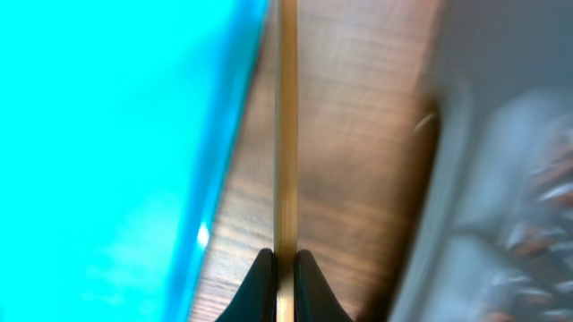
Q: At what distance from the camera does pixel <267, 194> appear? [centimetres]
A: Approximately 15.9 cm.
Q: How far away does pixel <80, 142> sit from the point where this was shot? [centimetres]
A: Approximately 14.6 cm.
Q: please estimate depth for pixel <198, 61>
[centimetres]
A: Close to 13.6 cm.
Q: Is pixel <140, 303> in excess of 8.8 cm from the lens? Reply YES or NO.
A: YES
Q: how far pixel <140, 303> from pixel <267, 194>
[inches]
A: Looks like 4.2 in.
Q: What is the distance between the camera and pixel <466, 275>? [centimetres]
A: It's about 17.3 cm away.
